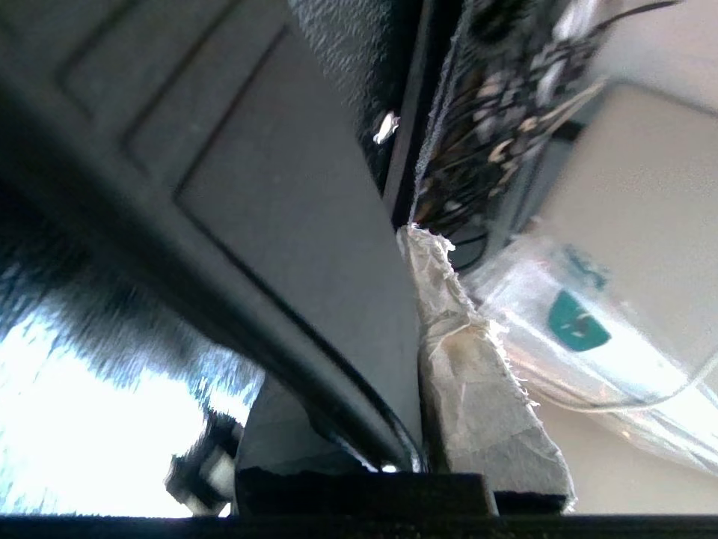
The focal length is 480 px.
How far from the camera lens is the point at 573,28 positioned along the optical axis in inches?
25.01

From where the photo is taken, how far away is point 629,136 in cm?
79.3

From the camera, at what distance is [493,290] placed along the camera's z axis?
1.895 feet

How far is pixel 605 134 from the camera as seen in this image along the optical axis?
79.9 centimetres

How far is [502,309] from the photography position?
0.565 m

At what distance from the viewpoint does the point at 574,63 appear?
69.9 centimetres
